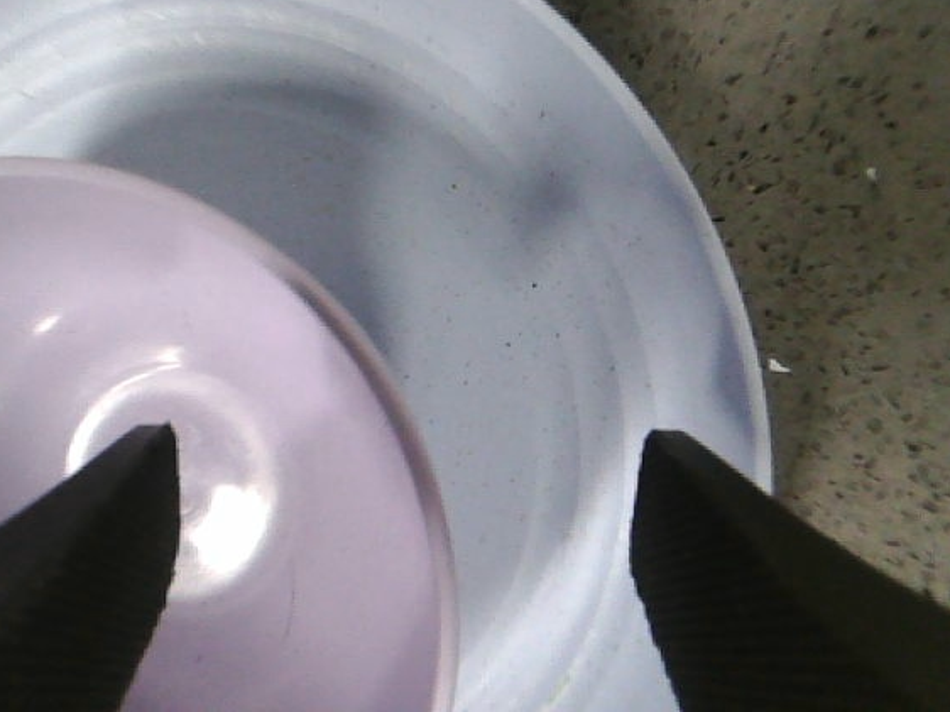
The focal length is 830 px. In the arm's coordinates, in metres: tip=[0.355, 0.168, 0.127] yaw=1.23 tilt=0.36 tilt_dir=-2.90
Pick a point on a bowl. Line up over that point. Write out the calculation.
Bowl: at (63, 305)
Where the gripper would land: (415, 489)
Gap right in the picture ≈ -0.079 m
Gap up in the picture ≈ 0.021 m
Picture right, in the arm's axes = (cos(yaw), sin(yaw)) = (cos(1.23), sin(1.23)) = (0.334, 0.942)
Picture up, in the arm's axes = (-sin(yaw), cos(yaw)) = (-0.942, 0.334)
Move = gap right × picture right + gap up × picture up = -0.079 × (0.334, 0.942) + 0.021 × (-0.942, 0.334) = (-0.046, -0.067) m
New position = tip + move = (0.355, 0.168) + (-0.046, -0.067) = (0.309, 0.101) m
Length of the move = √((-0.046)² + (-0.067)²) = 0.081 m
Lined up before moving (within 0.02 m)? 0.081 ≥ 0.02, so no
